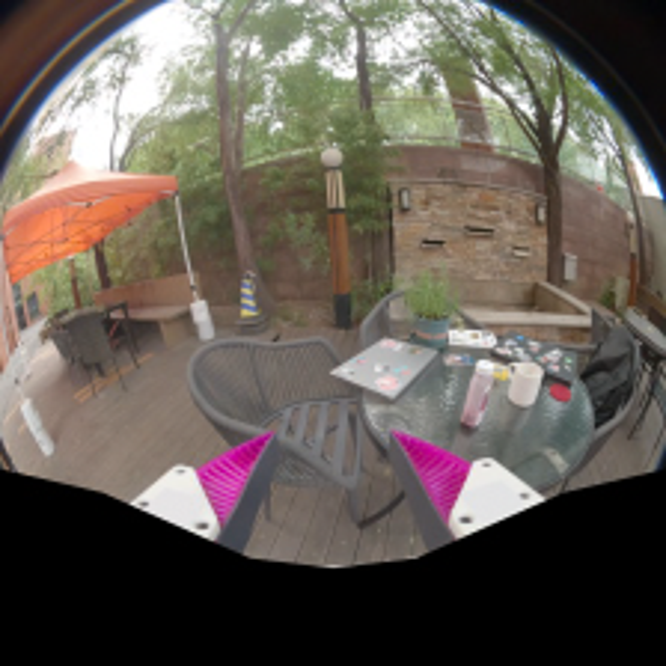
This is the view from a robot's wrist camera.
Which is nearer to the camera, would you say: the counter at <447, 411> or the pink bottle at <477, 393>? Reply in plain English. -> I'd say the pink bottle.
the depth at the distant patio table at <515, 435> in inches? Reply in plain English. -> That's 17.0 inches.
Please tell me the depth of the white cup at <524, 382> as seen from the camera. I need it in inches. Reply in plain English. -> 20.1 inches or so.
